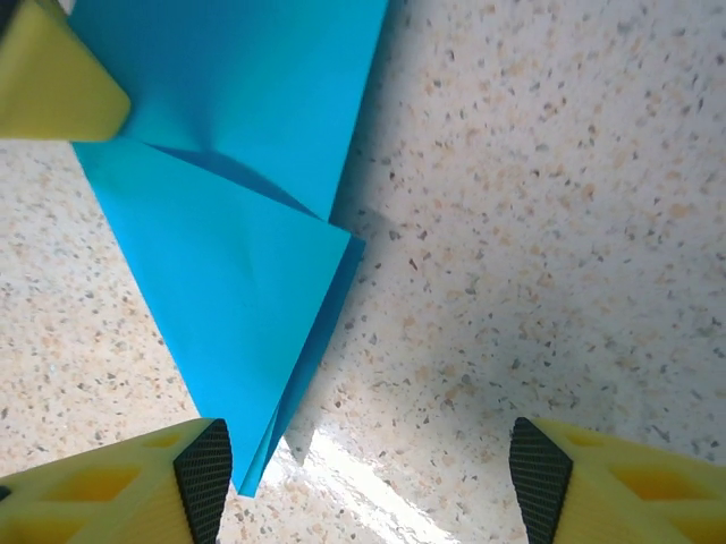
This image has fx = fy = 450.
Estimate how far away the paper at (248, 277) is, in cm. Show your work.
Physical size ≈ 7.1 cm
Edge pixels: (157, 322), (344, 231)
Apparent size = sqrt((344 - 157)^2 + (322 - 231)^2) = 208 px
Depth = focal length * physical size / apparent size = 450 * 7.1 / 208 = 15.4 cm
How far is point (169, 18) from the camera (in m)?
0.144
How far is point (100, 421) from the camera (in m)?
0.187
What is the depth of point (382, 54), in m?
0.161
